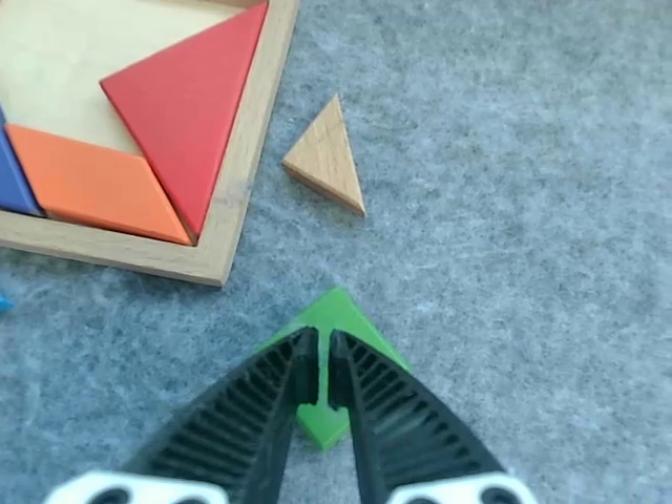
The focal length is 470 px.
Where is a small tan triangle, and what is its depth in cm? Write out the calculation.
Location: (320, 162)
Opposite edges: (286, 170), (352, 154)
Apparent size = sqrt((352 - 286)**2 + (170 - 154)**2) = 68 px
Actual size ~ 2.3 cm
Distance = focal length * actual size / apparent size = 470 * 2.3 / 68 = 15.9 cm
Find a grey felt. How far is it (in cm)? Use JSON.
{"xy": [507, 257], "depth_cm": 16.2}
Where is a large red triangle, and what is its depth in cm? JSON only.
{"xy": [175, 99], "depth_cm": 16.2}
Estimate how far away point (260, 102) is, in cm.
16.4
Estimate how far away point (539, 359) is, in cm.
15.2
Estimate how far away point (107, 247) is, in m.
0.146
